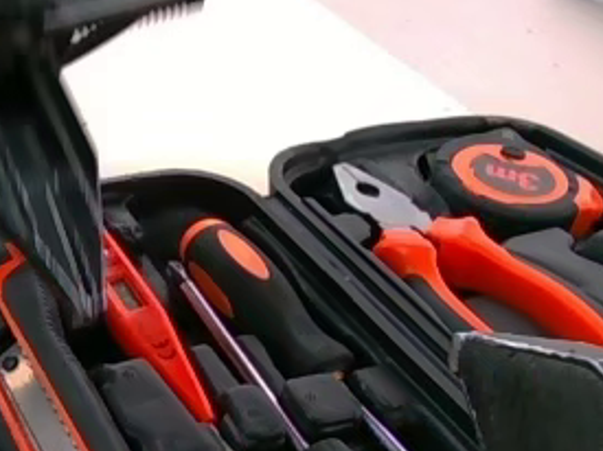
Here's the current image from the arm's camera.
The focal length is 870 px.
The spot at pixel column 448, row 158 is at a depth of 373 mm.
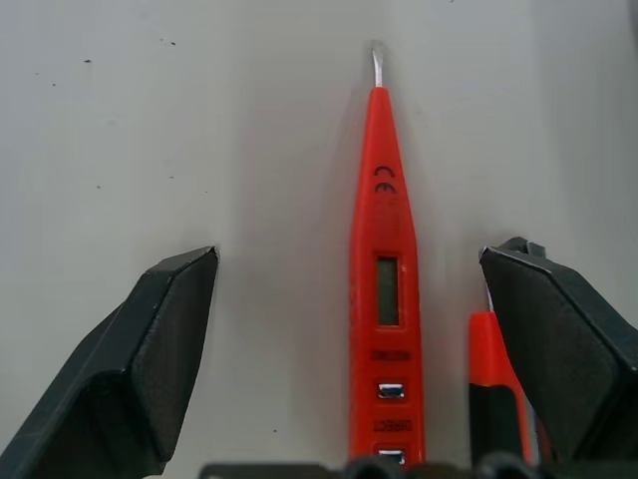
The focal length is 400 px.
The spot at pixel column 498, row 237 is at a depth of 110 mm.
